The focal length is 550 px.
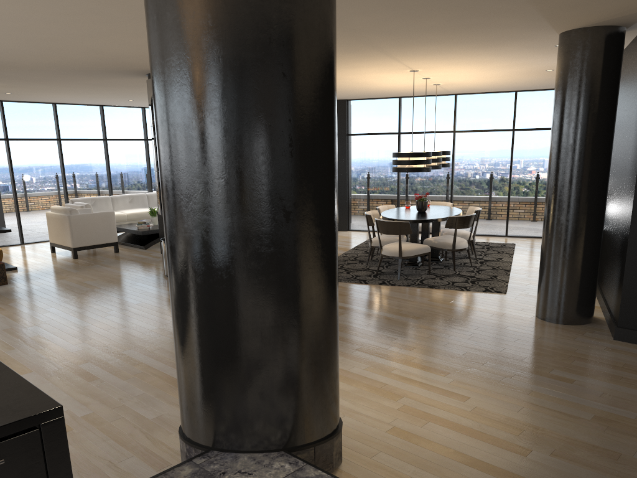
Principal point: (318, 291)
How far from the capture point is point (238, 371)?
108 inches

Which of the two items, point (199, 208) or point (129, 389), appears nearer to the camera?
point (199, 208)

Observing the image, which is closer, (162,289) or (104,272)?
(162,289)

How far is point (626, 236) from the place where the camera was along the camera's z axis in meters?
4.93

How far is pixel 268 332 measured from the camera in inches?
106

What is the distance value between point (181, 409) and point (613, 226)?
16.0ft

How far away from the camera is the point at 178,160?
2543 mm

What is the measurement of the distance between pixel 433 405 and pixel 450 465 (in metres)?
0.75

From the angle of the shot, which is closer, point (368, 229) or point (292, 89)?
point (292, 89)

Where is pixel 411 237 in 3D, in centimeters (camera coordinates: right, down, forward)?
(138, -80, 813)

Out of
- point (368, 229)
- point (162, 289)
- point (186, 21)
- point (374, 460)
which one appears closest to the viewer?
point (186, 21)

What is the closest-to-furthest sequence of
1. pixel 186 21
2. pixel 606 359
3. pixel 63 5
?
pixel 186 21 → pixel 63 5 → pixel 606 359

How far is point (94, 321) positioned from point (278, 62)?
14.2 feet

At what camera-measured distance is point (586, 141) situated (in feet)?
16.5

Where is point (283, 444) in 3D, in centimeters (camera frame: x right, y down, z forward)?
(-18, 79, 285)

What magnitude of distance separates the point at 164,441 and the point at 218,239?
4.95 feet

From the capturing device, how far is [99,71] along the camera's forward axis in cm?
691

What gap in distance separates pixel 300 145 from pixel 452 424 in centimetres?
207

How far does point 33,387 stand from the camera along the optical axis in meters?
1.61

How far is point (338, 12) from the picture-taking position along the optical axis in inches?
163

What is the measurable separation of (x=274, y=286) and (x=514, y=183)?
9159 mm

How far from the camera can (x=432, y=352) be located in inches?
189

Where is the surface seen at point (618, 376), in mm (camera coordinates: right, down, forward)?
(2307, 656, 4230)
